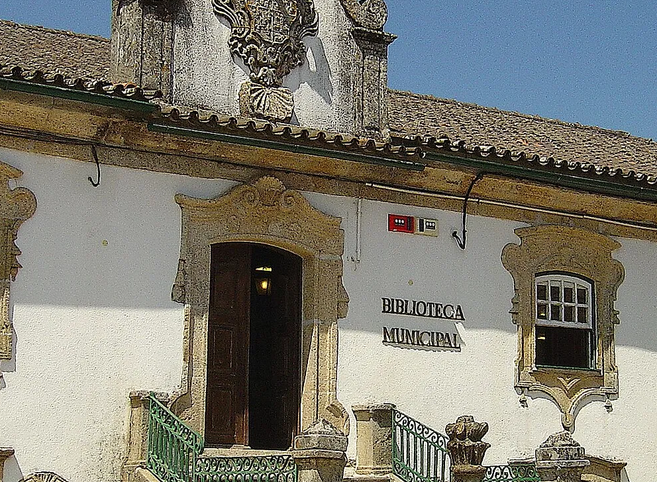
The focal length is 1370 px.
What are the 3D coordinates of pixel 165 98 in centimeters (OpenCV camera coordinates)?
(-144, -127, 1220)

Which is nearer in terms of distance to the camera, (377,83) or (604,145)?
(377,83)

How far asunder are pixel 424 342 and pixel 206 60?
11.1ft

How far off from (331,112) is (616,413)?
14.3 feet

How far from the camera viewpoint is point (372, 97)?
528 inches

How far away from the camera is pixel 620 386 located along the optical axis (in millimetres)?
14254

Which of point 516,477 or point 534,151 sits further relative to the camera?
point 534,151

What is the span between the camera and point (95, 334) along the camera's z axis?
11.5 metres

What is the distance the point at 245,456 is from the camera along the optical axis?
11.1m

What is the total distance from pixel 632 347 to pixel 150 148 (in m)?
5.71

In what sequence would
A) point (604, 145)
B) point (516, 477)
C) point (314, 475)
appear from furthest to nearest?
point (604, 145) → point (516, 477) → point (314, 475)

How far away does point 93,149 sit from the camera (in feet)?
38.3

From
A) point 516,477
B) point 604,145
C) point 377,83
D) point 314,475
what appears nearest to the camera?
point 314,475

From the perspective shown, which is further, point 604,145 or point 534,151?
point 604,145

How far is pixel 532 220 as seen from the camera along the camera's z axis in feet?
46.0

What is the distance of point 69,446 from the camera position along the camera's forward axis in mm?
11219

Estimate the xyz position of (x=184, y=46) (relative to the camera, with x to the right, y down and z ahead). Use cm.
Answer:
(-130, -176, 1240)

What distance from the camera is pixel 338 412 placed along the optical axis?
1243 cm

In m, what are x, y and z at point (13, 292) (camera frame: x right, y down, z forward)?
(-2.56, 0.42, 11.18)

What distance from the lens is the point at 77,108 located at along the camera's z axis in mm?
11394

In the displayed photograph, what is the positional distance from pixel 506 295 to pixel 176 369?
3.68m

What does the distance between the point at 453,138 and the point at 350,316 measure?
2.21 metres

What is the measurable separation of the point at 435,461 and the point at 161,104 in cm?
381
